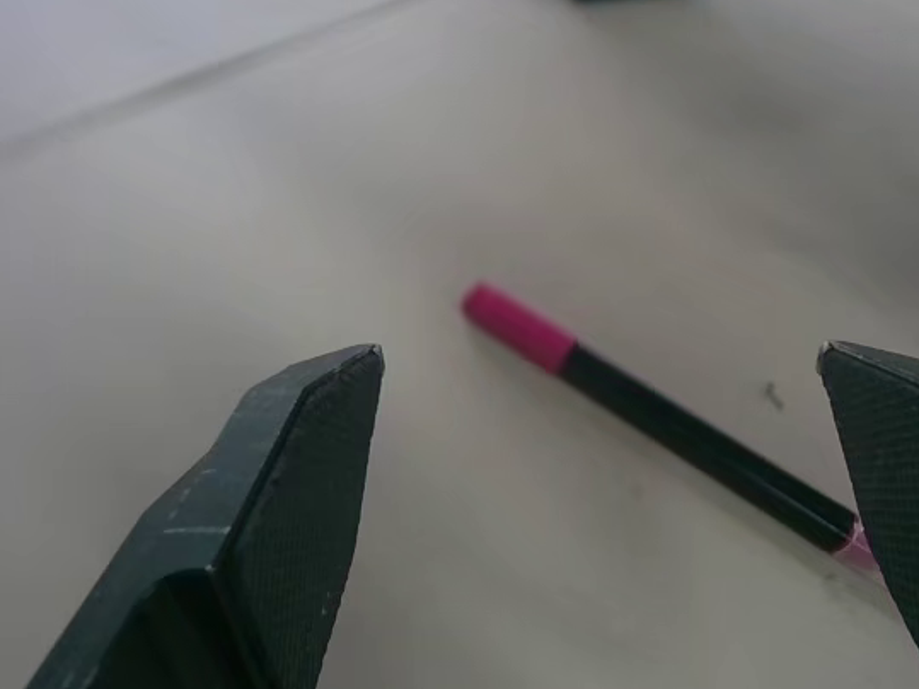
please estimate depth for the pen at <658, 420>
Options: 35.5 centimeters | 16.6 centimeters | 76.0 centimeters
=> 16.6 centimeters
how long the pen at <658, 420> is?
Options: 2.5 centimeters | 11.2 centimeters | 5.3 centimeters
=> 11.2 centimeters
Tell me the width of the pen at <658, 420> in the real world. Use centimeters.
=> 1.1 centimeters
